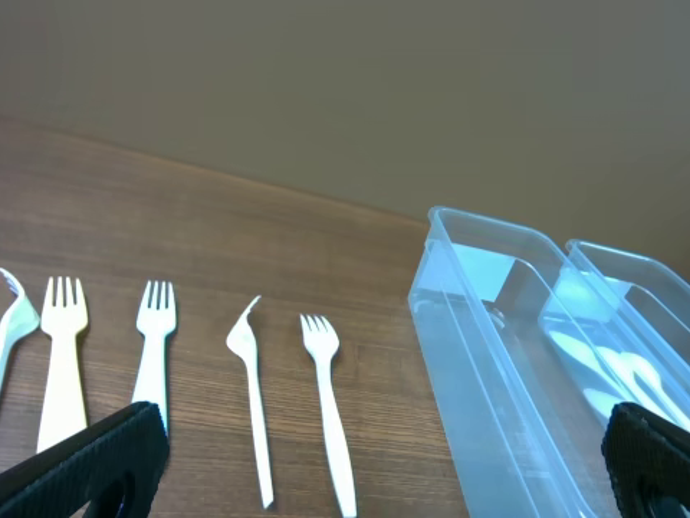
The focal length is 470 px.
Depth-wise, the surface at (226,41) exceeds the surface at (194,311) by 15.5cm.
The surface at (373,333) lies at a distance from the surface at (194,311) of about 14.8cm.
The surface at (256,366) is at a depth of 34.1cm.
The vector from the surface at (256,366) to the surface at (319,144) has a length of 34.0cm.
